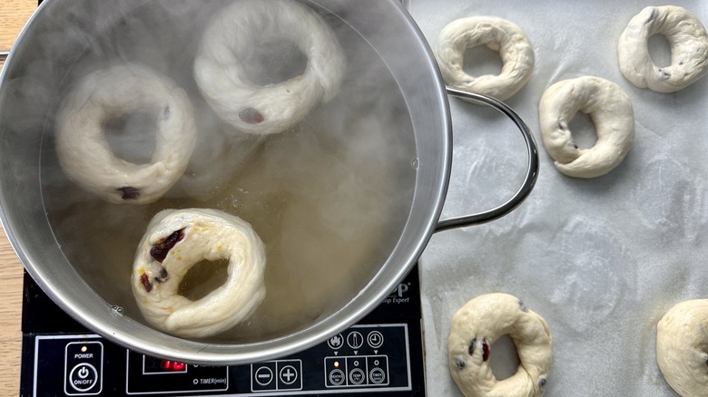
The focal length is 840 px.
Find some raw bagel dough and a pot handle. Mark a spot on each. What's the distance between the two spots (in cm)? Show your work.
Raw bagel dough: pixel (114, 103), depth ≈ 58.8 cm
Pot handle: pixel (529, 167), depth ≈ 57.4 cm
Difference across the image ≈ 29.0 cm
Depth difference = 58.8 - 57.4 = 1.4 cm
Total distance = sqrt(difference across the image^2 + depth difference^2) = sqrt(29.0^2 + 1.4^2) = 29.0 cm
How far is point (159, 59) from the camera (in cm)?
60.3
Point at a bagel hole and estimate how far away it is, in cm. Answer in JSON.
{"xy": [274, 62], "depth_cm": 61.8}
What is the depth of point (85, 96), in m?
0.587
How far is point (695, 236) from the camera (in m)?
0.679
